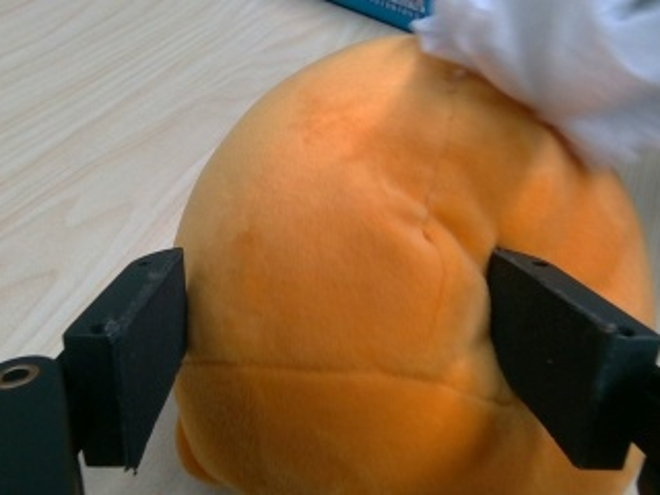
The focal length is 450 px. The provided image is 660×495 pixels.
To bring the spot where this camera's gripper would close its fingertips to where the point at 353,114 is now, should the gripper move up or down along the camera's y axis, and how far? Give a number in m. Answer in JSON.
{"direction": "up", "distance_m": 0.034}

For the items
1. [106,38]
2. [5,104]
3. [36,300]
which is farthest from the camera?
[106,38]

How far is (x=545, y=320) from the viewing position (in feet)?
0.257

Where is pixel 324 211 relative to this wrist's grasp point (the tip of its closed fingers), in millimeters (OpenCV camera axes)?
(-2, -14, -29)

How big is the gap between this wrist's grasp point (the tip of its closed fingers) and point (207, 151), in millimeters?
128

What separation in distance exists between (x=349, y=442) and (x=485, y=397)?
0.089ft

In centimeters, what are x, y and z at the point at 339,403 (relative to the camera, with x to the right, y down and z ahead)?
(0.2, 2.9, 8.3)

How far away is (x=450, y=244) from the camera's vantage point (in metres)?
0.087

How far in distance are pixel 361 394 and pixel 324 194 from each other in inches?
1.49

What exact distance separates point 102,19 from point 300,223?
0.863 ft

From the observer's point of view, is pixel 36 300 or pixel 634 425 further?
pixel 36 300

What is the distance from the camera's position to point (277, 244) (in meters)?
0.085

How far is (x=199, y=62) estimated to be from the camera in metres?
0.252

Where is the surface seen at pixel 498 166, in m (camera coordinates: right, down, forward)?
(0.032, -0.016, 0.088)

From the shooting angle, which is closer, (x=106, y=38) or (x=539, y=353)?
(x=539, y=353)

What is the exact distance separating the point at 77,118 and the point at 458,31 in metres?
0.195

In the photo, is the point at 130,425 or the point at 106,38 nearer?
the point at 130,425

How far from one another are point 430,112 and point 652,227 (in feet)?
0.632

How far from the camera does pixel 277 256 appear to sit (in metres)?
0.085

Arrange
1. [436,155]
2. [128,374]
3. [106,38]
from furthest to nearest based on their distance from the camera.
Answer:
[106,38] → [436,155] → [128,374]

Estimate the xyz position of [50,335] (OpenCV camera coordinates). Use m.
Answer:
(-0.099, 0.031, 0.150)

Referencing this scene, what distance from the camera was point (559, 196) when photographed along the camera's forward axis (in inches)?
3.54

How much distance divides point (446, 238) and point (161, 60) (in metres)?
0.226

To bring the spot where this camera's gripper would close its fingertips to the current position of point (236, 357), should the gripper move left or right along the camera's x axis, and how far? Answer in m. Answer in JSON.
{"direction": "left", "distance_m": 0.019}

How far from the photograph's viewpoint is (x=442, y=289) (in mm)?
85

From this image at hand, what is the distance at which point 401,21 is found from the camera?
29.4 cm

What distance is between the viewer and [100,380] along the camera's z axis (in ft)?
0.204
